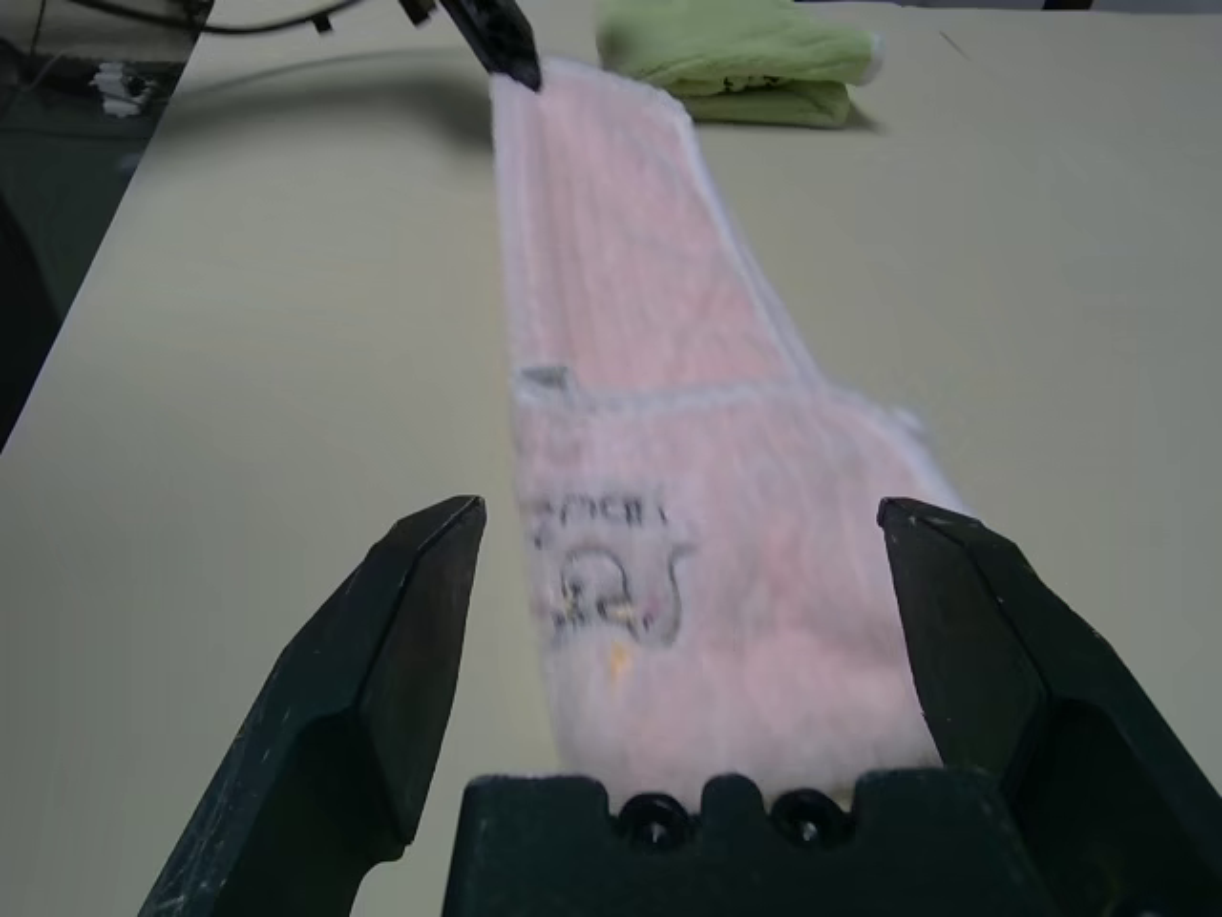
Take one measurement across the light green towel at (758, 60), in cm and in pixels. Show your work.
True span: about 18.2 cm
Endpoints: (599, 50), (875, 68)
Span in the image = sqrt((875 - 599)^2 + (68 - 50)^2) = 277 px
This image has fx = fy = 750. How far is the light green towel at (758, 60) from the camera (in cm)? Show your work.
Distance from the camera = focal length * true span / span in the image = 750 * 18.2 / 277 = 49.3 cm
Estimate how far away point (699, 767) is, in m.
0.17
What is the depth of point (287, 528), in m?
0.21
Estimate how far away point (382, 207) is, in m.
0.34
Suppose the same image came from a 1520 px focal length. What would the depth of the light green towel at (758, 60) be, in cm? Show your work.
Distance from the camera = focal length * true span / span in the image = 1520 * 18.2 / 277 = 99.9 cm
